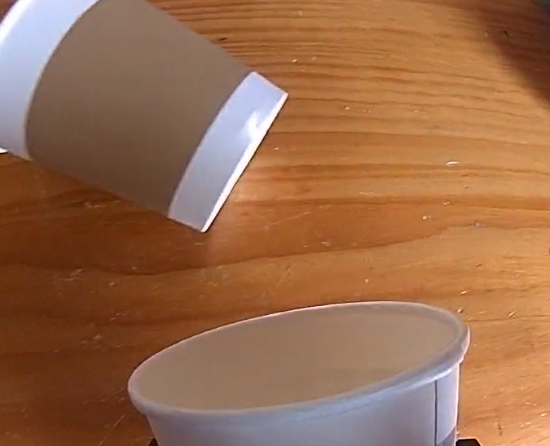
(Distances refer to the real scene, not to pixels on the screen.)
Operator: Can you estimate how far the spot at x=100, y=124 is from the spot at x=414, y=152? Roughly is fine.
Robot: 5 in
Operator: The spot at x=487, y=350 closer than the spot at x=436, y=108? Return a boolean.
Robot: True
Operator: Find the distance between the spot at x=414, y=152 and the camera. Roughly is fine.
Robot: 8 in
